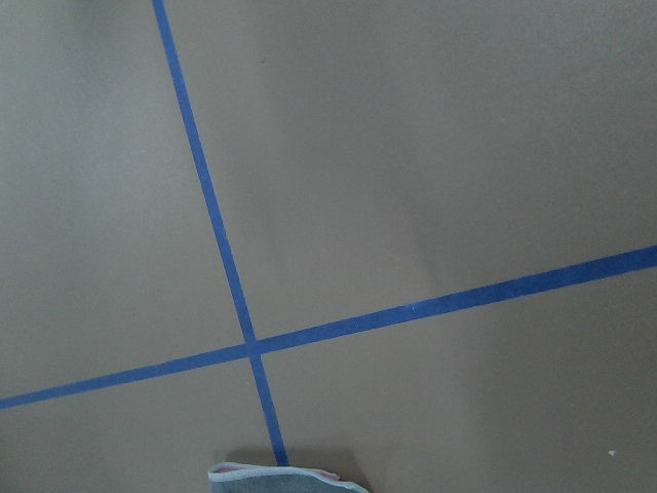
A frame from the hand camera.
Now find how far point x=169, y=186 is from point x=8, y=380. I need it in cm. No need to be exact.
30 centimetres
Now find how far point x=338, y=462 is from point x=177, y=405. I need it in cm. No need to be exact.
14 centimetres
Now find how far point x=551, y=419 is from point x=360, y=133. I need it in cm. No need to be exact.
20 centimetres
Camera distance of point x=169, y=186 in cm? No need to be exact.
37 centimetres
